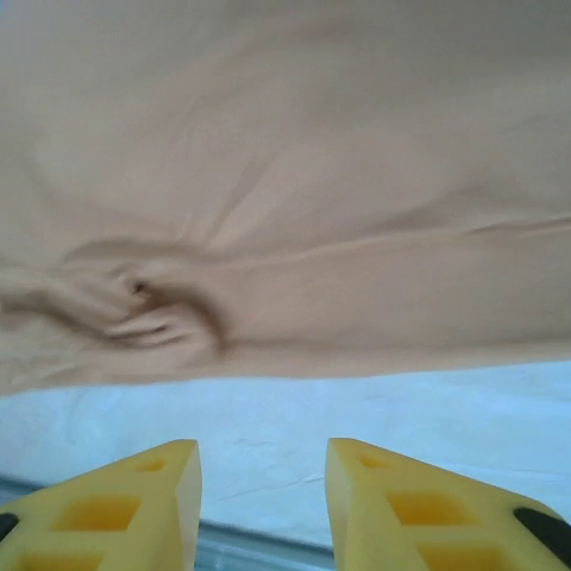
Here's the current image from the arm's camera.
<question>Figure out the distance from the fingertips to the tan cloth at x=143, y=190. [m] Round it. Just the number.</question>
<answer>0.14</answer>
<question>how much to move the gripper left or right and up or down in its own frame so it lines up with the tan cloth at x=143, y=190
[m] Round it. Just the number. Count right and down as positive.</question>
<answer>(-0.05, -0.02)</answer>
